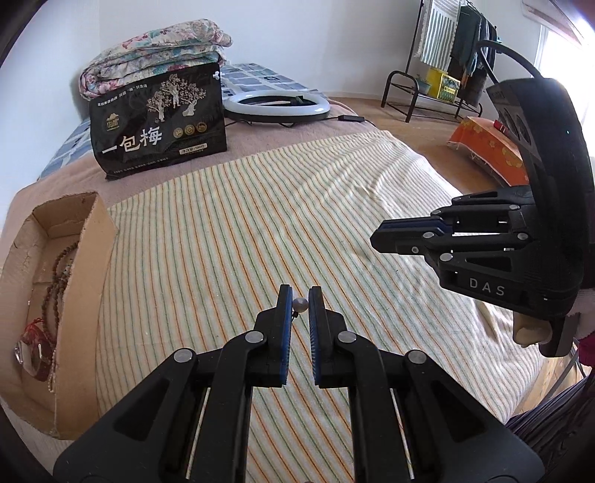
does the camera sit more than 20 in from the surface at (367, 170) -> No
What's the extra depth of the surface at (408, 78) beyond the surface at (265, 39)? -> Approximately 15.4 in
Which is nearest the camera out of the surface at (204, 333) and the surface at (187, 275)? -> The surface at (204, 333)
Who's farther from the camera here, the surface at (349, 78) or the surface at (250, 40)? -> The surface at (349, 78)
